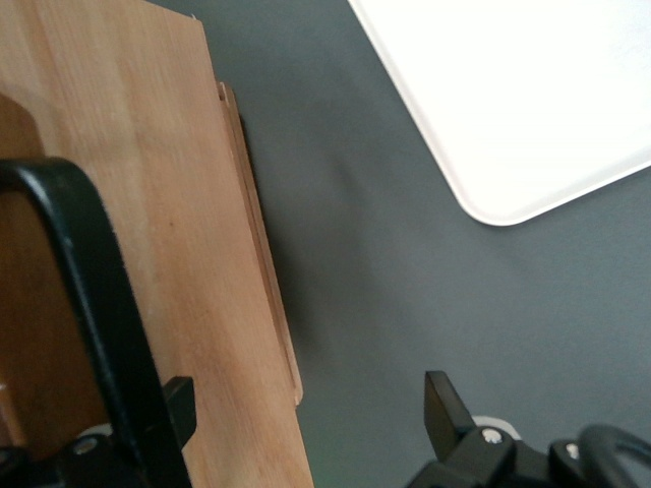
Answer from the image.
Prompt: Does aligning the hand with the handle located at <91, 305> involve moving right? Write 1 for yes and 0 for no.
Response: 0

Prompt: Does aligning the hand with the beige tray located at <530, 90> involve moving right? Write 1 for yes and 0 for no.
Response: 1

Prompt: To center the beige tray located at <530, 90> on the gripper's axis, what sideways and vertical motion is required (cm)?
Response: right: 14.9 centimetres, up: 14.5 centimetres

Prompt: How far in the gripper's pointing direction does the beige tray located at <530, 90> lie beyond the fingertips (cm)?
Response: 13.7 centimetres

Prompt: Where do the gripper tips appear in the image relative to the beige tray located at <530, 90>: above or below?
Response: below

